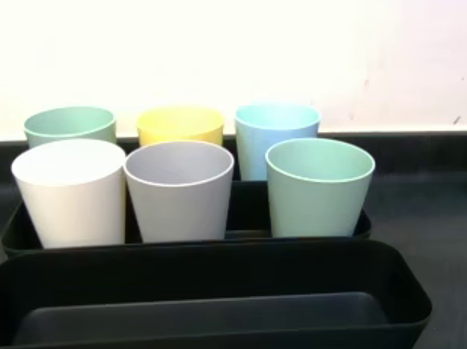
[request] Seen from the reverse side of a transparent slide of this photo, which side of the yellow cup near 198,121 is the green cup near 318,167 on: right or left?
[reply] Left.
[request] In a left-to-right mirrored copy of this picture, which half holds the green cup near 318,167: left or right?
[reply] Left.
